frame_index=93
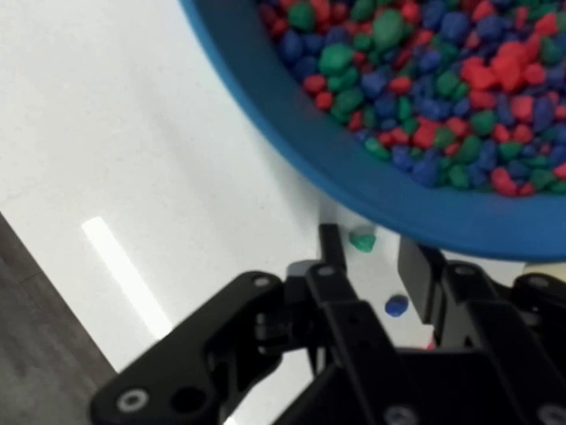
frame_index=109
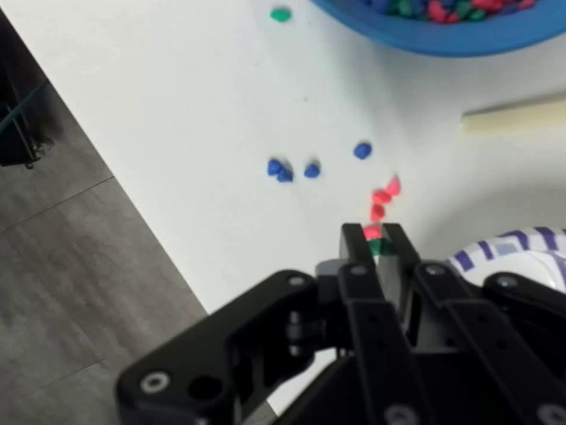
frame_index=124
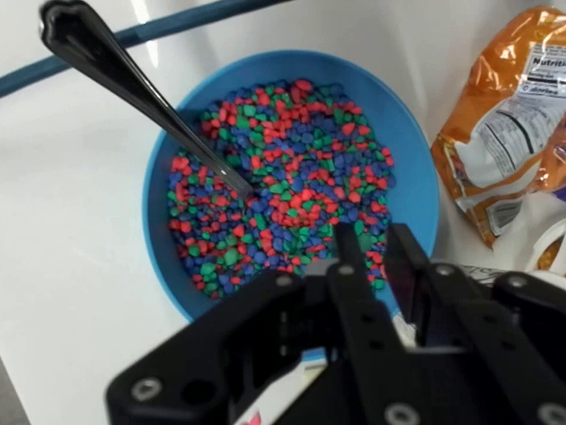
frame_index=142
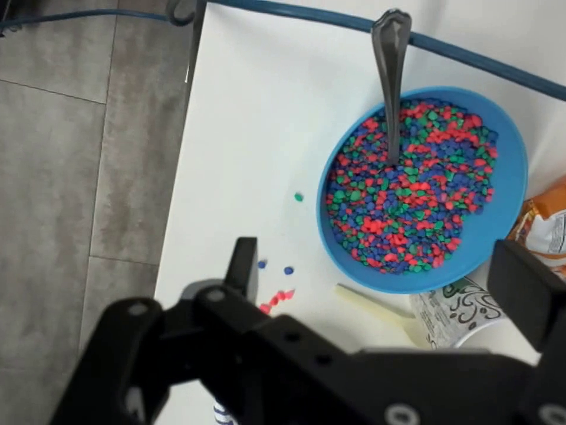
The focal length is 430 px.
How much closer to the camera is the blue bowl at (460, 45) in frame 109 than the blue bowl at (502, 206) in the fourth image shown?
225 mm
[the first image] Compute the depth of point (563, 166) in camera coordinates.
112 mm
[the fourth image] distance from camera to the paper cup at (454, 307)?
371 mm
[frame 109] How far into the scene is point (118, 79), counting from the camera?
207 mm
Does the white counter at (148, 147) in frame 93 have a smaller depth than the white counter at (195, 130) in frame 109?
yes
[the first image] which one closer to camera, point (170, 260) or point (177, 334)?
point (177, 334)
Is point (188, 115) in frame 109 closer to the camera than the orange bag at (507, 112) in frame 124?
yes
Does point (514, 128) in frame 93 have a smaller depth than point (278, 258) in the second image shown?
yes
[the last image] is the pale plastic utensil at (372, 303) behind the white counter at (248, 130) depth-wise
yes
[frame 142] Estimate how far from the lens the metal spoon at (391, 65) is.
277 mm
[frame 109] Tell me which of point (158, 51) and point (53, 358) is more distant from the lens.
point (53, 358)
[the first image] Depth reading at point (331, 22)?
112 mm
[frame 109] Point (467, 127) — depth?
225 mm
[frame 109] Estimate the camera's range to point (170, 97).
212 mm
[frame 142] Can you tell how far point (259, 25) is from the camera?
336 mm
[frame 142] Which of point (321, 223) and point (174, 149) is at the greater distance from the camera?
point (174, 149)
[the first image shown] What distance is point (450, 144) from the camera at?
114 mm
